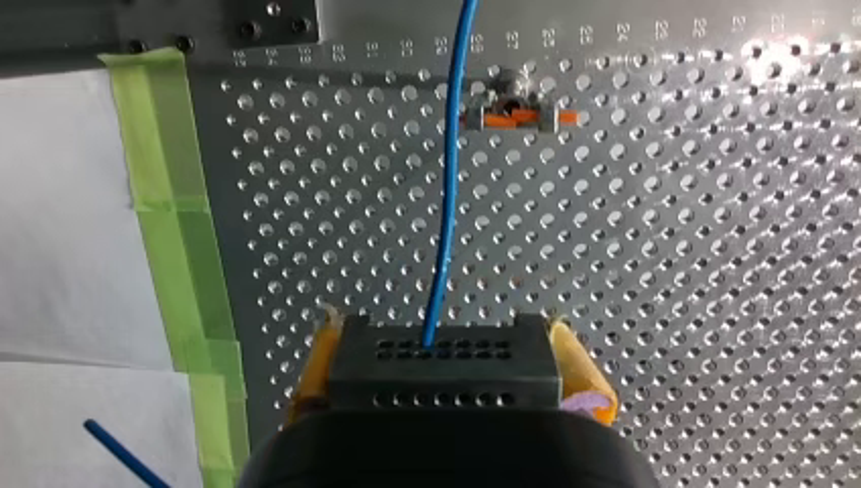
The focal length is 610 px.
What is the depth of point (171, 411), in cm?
45.2
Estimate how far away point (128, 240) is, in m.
0.409
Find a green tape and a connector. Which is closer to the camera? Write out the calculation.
Green tape: at (173, 204), depth ≈ 39.7 cm
Connector: at (443, 364), depth ≈ 10.7 cm
Compare the depths: 10.7 < 39.7
Answer: connector
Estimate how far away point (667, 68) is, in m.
0.339
